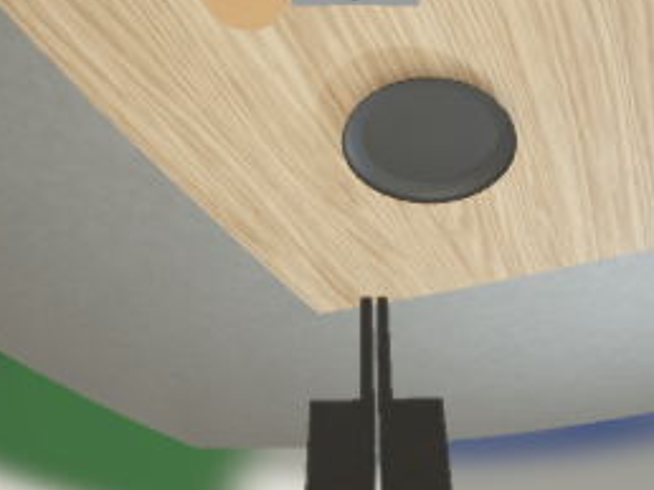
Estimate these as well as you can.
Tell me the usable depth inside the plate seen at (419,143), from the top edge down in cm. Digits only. 1.8
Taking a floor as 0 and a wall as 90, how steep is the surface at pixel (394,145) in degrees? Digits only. 0
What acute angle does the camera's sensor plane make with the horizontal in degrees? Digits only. 56
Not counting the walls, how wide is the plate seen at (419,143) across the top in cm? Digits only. 23.6
